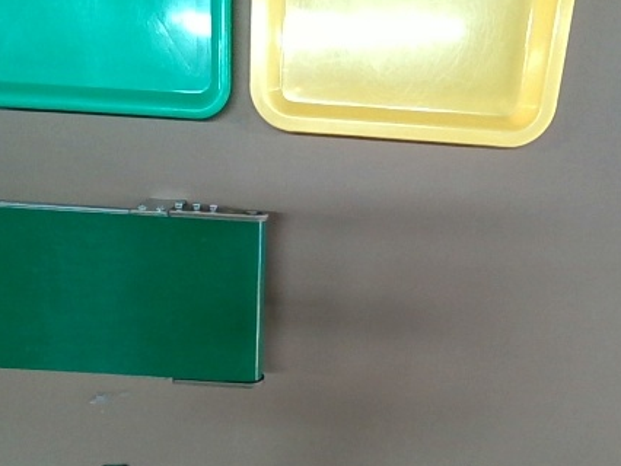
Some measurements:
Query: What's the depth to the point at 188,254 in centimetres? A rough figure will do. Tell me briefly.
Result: It's 49 centimeters away.
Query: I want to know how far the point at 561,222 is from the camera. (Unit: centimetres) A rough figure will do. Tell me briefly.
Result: Close to 53 centimeters.
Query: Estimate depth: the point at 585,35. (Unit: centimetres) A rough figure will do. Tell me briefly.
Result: 50 centimeters or so.
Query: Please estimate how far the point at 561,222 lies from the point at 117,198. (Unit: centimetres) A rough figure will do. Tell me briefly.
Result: Close to 43 centimeters.
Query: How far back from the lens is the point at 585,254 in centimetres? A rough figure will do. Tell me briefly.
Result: I'd estimate 54 centimeters.
